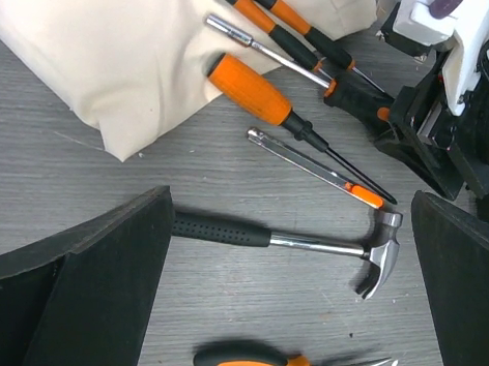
Q1. Assuming the lens faces south, is the large screwdriver at (242, 86) west or east of the thin black shaft at (331, 151)?
[A] west
[B] east
A1. [B]

Q2. Swinging the camera to the left, is the thin black shaft at (331, 151) lost from view later or earlier than the middle of the current shot?
[A] earlier
[B] later
A2. [A]

Q3. If the arm is centered on the large screwdriver at (242, 86) and needs to be centered on the hammer at (378, 251), does it move right or left in the camera view?
[A] right
[B] left
A3. [A]

Q4. If you convert top-origin pixel y to y-up coordinates using y' = height - y, which has the larger y', the hammer at (378, 251) or the large screwdriver at (242, 86)?
[A] the large screwdriver
[B] the hammer
A4. [A]

